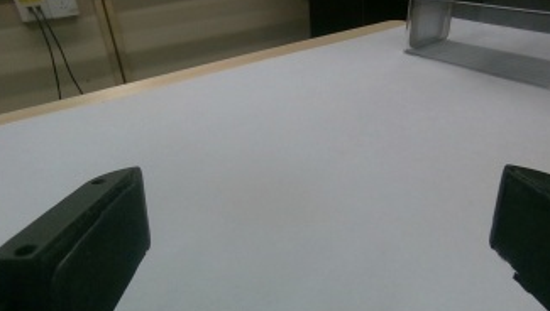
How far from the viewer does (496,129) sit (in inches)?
12.16

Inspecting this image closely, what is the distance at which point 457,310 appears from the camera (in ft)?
0.549

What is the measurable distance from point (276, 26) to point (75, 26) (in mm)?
901

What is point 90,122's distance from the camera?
1.155 feet

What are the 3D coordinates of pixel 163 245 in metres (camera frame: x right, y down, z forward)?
(-0.064, 0.052, 0.213)

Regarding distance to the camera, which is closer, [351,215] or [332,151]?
[351,215]

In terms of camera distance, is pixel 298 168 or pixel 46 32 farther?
pixel 46 32

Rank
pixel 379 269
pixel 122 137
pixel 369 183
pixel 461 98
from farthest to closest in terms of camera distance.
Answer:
pixel 461 98
pixel 122 137
pixel 369 183
pixel 379 269

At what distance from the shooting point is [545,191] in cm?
7.7

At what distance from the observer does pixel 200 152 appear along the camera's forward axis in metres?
0.298

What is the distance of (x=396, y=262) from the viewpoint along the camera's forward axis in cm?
19.2

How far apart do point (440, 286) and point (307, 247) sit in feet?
0.232

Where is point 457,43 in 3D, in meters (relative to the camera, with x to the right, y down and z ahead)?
(0.257, -0.158, 0.508)

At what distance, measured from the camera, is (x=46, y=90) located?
1.318m

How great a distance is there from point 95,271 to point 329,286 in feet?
0.440

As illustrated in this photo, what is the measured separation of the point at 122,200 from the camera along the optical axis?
84mm

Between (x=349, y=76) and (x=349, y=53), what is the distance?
0.303 feet

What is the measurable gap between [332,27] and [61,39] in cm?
100.9

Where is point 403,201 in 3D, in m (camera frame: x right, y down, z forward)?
(0.083, 0.030, 0.234)

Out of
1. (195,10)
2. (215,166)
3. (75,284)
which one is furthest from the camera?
(195,10)

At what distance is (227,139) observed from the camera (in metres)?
0.315

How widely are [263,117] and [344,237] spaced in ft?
0.553

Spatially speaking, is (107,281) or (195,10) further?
(195,10)
